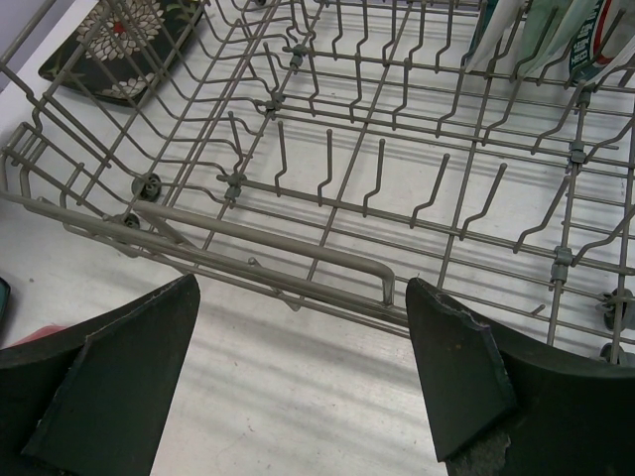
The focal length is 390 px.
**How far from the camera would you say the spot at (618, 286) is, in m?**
0.306 metres.

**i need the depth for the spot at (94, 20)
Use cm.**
58.4 centimetres.

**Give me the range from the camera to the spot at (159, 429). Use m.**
0.115 metres.

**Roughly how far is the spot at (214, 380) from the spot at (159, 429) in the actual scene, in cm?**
25.4 centimetres.

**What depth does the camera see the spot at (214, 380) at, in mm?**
355 millimetres.

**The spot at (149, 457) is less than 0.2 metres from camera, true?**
Yes.

